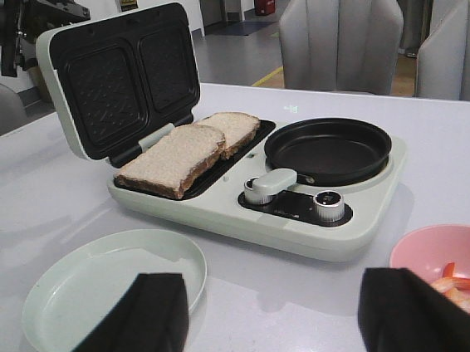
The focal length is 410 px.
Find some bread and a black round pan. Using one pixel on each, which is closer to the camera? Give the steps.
Bread: pixel (167, 169), depth: about 50.4 cm
Black round pan: pixel (330, 151), depth: about 56.1 cm
Comparison: 50.4 < 56.1
Answer: bread
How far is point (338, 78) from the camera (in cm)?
177.7
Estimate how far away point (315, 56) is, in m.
1.73
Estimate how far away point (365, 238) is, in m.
0.41
